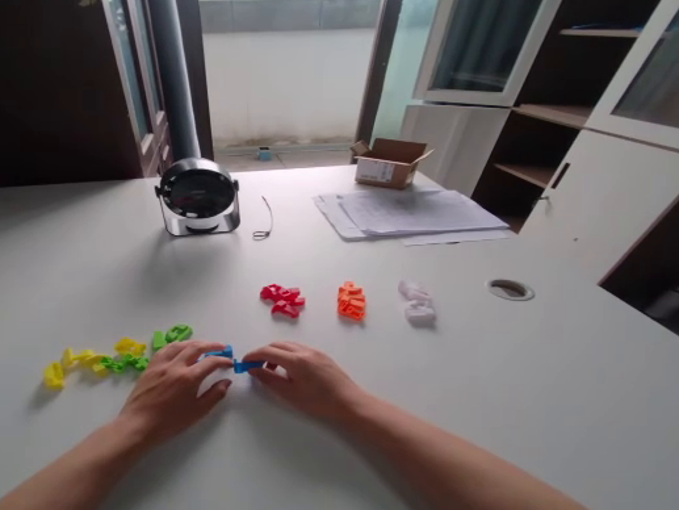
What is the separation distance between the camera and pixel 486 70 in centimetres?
204.1

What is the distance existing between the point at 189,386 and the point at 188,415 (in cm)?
4.0

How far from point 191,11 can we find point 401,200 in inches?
57.67

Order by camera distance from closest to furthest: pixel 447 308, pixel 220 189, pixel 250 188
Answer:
pixel 447 308
pixel 220 189
pixel 250 188

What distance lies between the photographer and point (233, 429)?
0.418 meters

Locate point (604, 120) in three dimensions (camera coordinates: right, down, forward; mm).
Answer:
(845, -596, 1644)

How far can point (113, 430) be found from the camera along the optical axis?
34.9cm

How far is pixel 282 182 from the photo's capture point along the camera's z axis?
3.452 feet

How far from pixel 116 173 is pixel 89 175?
0.244ft

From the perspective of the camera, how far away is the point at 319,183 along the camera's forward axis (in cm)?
107.1

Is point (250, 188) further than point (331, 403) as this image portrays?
Yes

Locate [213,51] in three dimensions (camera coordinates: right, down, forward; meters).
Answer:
(-0.795, -1.692, 2.501)

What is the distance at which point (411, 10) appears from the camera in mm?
1944

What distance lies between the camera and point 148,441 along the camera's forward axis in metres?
0.357

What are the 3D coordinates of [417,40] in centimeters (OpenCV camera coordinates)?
(31.3, -125.8, 198.9)

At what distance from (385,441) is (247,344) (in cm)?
23.1

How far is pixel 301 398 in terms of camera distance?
43.5 centimetres

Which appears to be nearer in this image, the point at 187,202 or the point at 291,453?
the point at 291,453

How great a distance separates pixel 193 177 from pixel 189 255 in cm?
18.8

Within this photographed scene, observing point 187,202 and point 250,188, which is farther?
point 250,188

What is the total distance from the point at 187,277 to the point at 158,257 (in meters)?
0.099

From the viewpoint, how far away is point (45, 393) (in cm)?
42.4

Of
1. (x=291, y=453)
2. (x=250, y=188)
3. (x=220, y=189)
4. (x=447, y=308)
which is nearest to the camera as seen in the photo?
(x=291, y=453)
